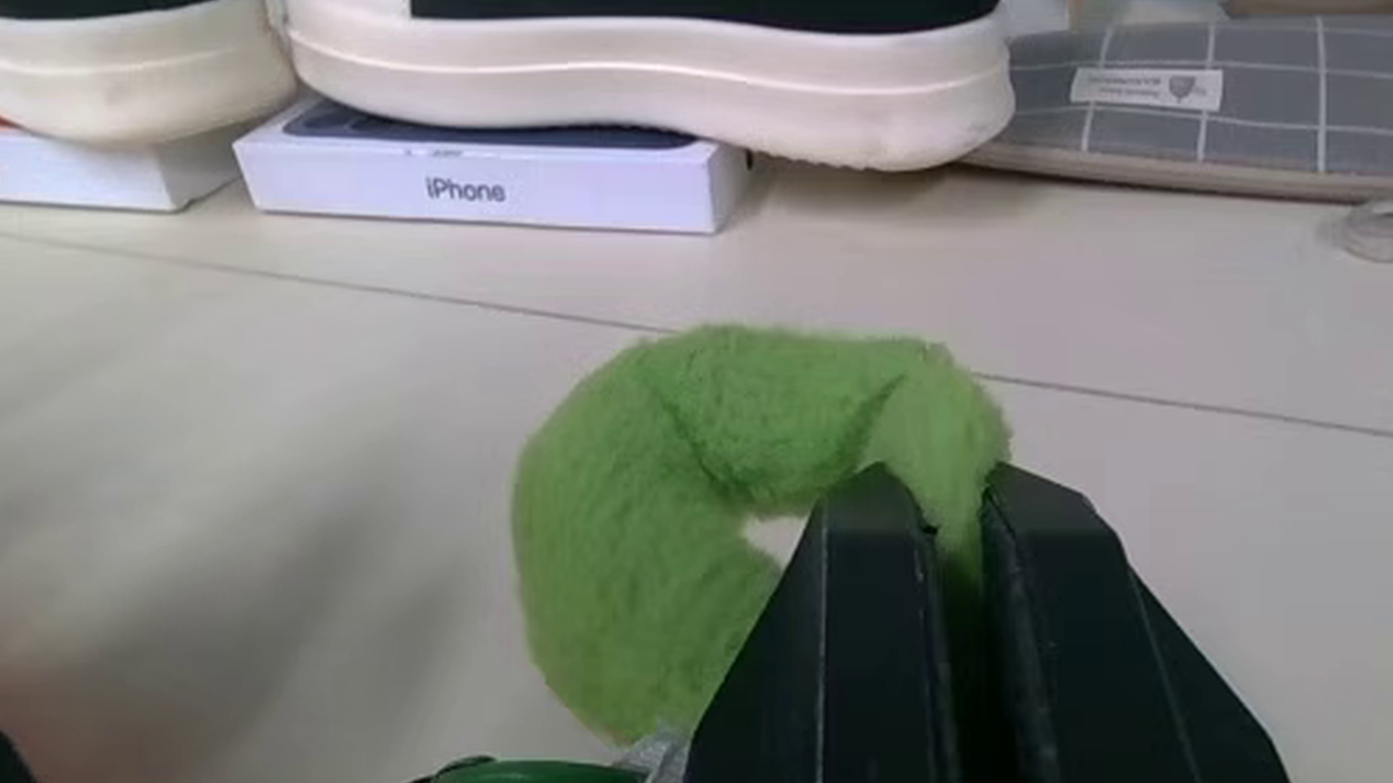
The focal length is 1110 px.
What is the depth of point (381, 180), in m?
0.377
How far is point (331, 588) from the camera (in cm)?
22.9
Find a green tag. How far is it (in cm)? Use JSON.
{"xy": [697, 496], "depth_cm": 10.2}
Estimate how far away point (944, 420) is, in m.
0.096
